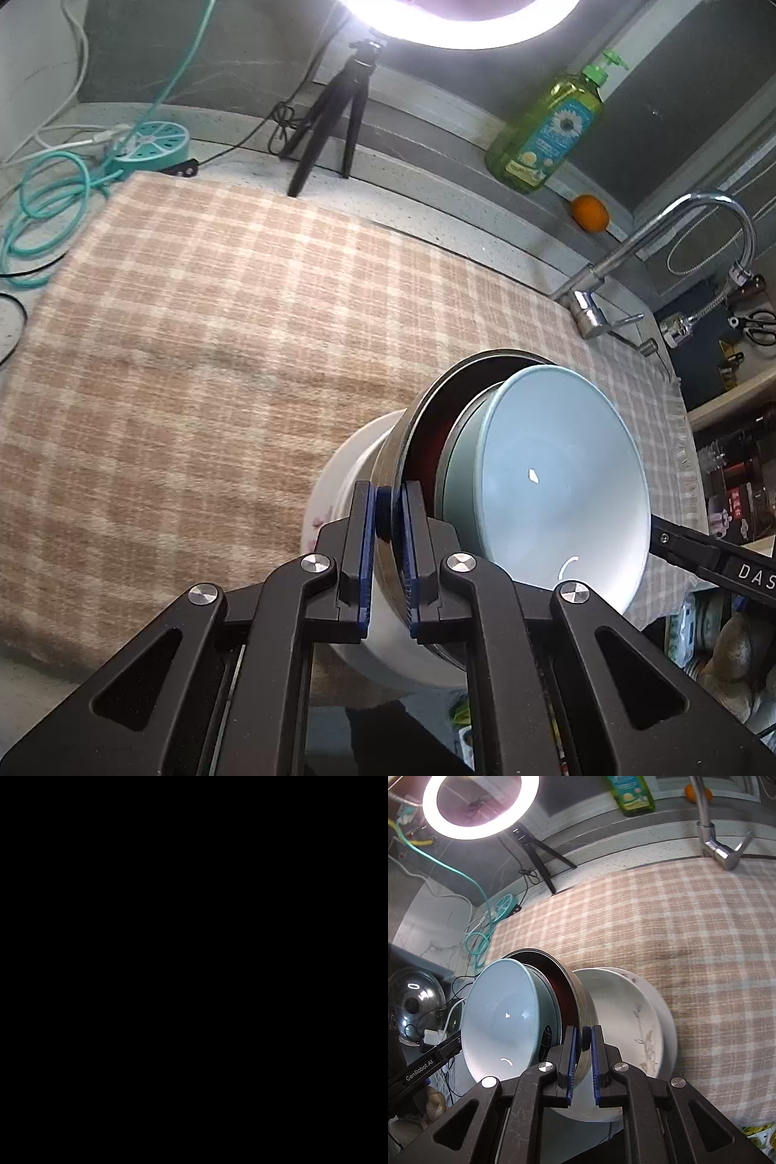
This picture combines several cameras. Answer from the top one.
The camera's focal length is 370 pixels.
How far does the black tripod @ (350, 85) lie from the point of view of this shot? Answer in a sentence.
Seen from the camera, the black tripod @ (350, 85) lies at a depth of 29.3 centimeters.
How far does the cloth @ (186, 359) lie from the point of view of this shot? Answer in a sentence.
Seen from the camera, the cloth @ (186, 359) lies at a depth of 22.7 centimeters.
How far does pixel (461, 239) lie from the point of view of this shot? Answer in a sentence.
Seen from the camera, pixel (461, 239) lies at a depth of 49.2 centimeters.
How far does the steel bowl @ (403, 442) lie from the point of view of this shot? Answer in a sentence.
Seen from the camera, the steel bowl @ (403, 442) lies at a depth of 11.7 centimeters.
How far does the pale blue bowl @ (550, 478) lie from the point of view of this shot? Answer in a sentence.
Seen from the camera, the pale blue bowl @ (550, 478) lies at a depth of 12.9 centimeters.
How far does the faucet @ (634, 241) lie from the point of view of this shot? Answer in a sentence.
Seen from the camera, the faucet @ (634, 241) lies at a depth of 36.3 centimeters.
